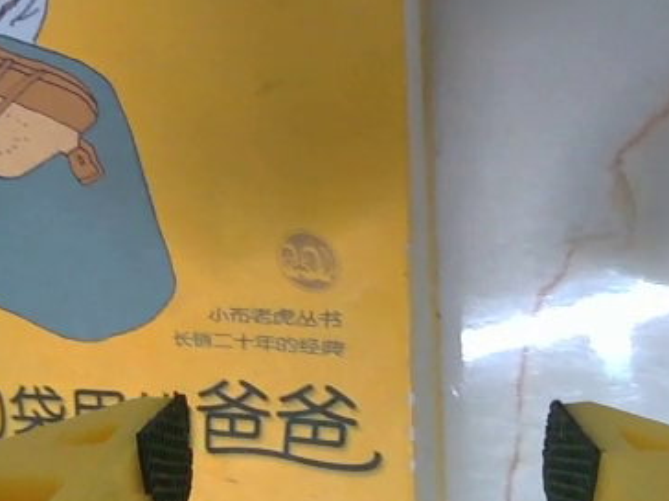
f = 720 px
What is the distance between the camera and the spot at 453,133?
It's 0.107 metres away.
Please report the distance between the lens and the spot at 181,61.
I'd estimate 0.104 metres.
Give me the range from the camera to the spot at 649,322.
Roughly 0.112 metres from the viewpoint.
Checking: how far is the spot at 430,188 from the spot at 453,133?
I'd say 0.010 metres.
